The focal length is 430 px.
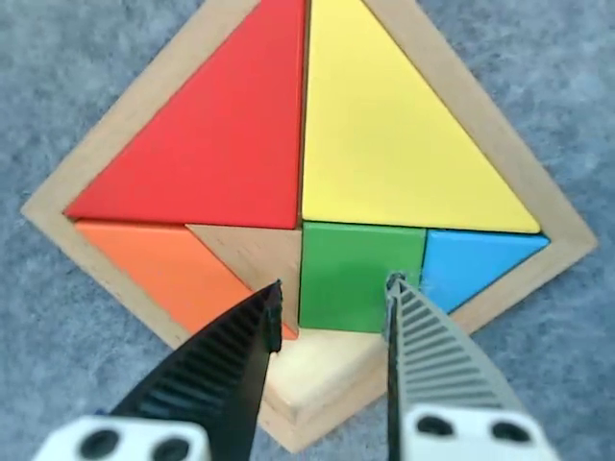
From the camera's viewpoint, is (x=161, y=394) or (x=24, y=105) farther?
(x=24, y=105)

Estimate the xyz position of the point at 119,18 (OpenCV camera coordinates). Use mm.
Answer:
(-52, -59, 121)

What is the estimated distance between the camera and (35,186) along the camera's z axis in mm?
137

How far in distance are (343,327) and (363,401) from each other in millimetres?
32

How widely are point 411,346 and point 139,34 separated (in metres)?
0.110

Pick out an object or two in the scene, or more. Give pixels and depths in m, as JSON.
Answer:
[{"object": "small blue triangle", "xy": [476, 260], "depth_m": 0.127}, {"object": "large red triangle", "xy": [226, 134], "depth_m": 0.120}, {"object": "orange triangle", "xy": [164, 264], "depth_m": 0.132}, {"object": "square wooden tray", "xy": [135, 117], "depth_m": 0.120}, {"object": "green square", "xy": [357, 264], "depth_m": 0.129}, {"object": "large yellow triangle", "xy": [394, 144], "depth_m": 0.119}]

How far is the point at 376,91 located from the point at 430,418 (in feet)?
0.262

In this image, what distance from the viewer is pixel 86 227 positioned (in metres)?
0.129

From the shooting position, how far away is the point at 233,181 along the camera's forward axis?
4.85 inches

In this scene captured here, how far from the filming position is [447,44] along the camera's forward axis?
0.112 meters

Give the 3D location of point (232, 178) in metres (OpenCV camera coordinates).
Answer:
(-0.021, -0.015, 0.123)

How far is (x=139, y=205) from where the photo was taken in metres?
0.126

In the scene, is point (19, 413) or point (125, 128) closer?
point (125, 128)

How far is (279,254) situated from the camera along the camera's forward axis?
0.424 feet

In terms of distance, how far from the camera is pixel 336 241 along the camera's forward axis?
0.127 metres

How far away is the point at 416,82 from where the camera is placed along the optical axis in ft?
0.375

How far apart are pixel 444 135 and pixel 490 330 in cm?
6.9

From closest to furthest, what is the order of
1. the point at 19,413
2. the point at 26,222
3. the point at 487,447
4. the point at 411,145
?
the point at 487,447, the point at 411,145, the point at 26,222, the point at 19,413
